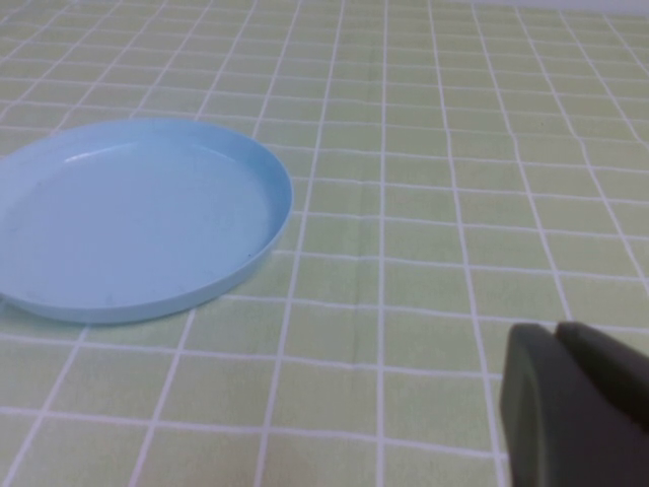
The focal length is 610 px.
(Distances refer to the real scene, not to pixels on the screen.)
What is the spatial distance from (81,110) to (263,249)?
245mm

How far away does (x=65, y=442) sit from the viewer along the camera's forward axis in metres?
0.259

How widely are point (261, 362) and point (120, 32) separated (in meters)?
0.447

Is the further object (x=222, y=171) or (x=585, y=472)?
(x=222, y=171)

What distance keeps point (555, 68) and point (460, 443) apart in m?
0.437

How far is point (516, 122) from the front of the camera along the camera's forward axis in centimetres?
49.6

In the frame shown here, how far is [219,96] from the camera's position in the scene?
0.512m

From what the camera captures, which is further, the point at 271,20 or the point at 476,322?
the point at 271,20

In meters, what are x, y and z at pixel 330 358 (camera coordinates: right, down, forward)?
(0.004, 0.050, 0.299)

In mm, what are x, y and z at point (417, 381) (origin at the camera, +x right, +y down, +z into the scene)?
(45, 59, 290)

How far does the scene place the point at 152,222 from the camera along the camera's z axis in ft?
1.225

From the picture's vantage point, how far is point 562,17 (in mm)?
689

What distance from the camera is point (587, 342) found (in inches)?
4.09

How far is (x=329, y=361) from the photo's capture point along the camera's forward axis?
11.71 inches

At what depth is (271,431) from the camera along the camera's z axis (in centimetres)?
26.6

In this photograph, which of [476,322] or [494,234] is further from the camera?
[494,234]

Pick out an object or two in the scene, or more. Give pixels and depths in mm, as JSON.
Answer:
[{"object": "blue plate", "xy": [133, 217], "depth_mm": 376}]

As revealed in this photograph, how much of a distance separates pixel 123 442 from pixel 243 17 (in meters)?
0.517
